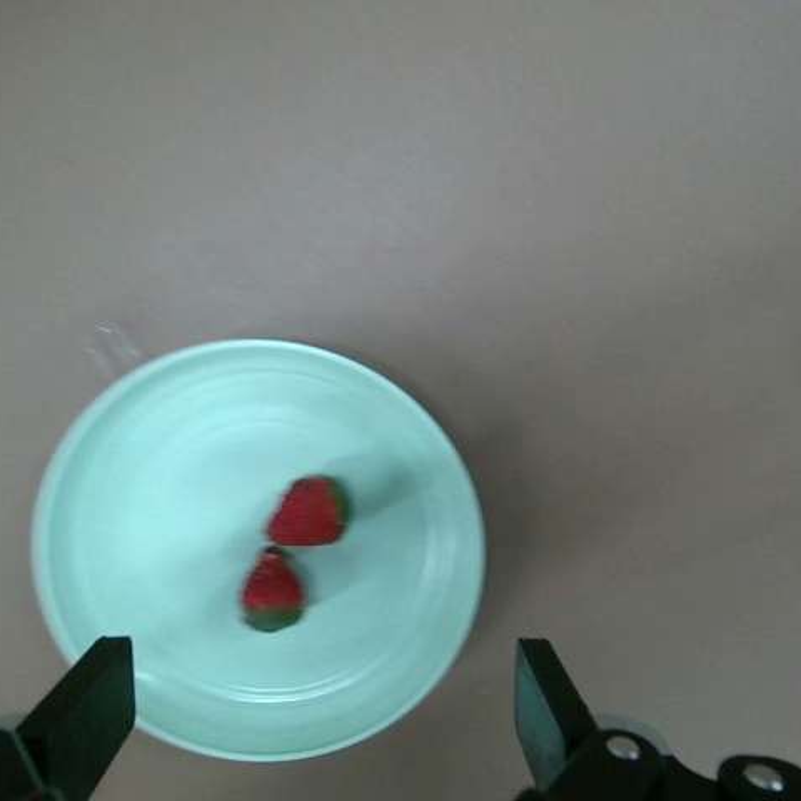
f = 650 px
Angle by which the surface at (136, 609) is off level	18°
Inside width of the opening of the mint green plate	19.1 centimeters
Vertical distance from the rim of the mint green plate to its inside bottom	1.9 centimeters
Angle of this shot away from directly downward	9°
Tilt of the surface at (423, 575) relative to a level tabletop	19°
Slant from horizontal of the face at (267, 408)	9°
